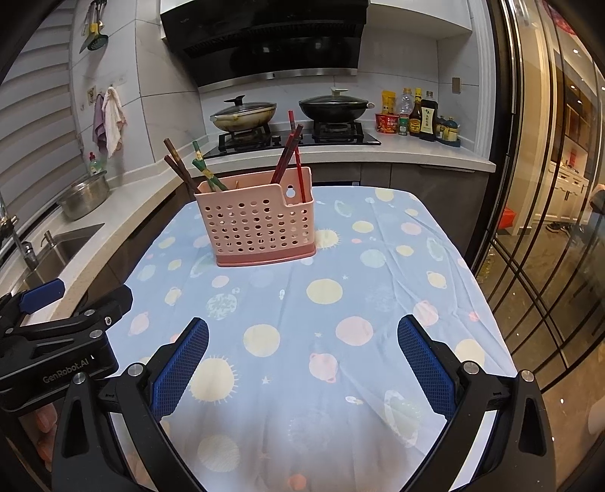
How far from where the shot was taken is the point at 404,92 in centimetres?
98.9

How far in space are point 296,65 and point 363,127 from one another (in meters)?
0.512

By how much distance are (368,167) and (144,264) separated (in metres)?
0.774

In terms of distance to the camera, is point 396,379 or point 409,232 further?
point 409,232

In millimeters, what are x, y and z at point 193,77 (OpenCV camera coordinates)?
(-603, -968, 900)

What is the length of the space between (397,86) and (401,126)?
301mm

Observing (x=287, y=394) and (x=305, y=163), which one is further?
(x=305, y=163)

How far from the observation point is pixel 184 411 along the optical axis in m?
0.205

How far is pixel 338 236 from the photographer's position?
45.7 centimetres

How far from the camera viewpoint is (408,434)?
17.5 centimetres

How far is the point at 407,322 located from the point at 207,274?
365 millimetres

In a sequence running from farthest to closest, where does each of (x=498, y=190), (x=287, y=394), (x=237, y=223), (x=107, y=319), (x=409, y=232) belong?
(x=498, y=190) → (x=409, y=232) → (x=237, y=223) → (x=287, y=394) → (x=107, y=319)

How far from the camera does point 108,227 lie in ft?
1.544

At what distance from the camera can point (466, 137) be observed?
872 millimetres

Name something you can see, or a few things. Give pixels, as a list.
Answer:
- glass doors (548, 227)

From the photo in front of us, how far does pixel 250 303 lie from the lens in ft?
1.111

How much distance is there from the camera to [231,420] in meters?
0.203

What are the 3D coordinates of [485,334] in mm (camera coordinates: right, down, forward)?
(267, 118, 253)
